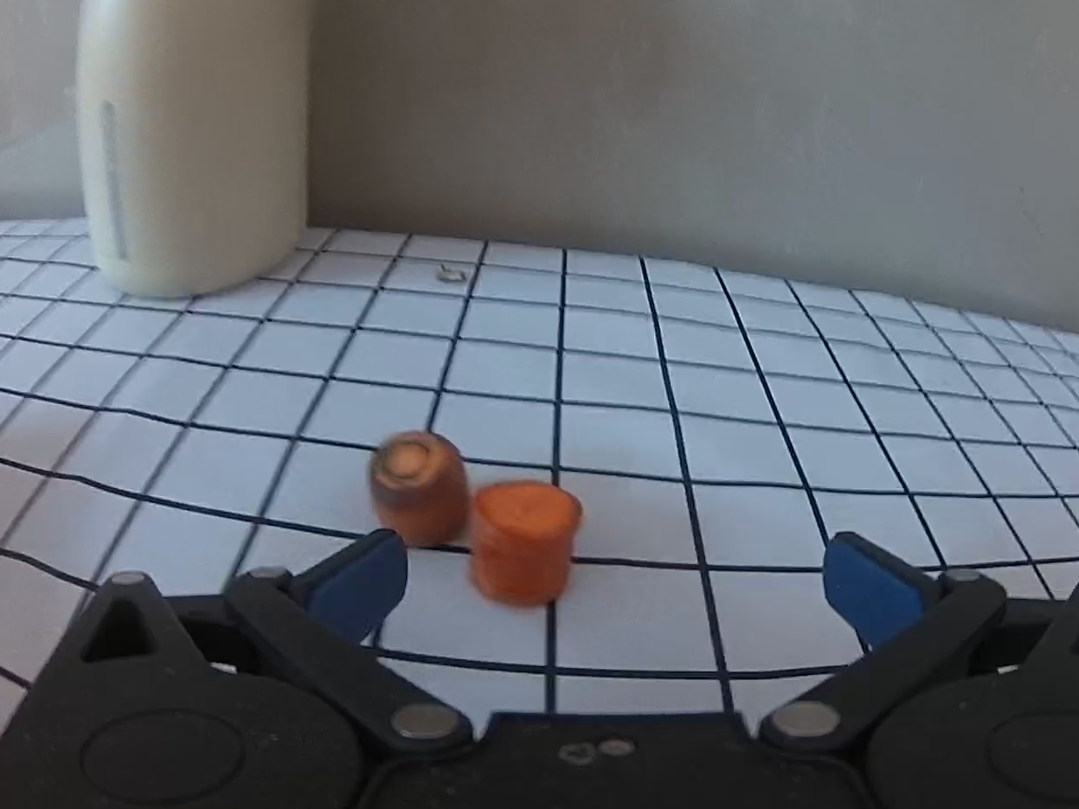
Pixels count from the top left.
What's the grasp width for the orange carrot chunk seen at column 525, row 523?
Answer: Just about 2.8 centimeters.
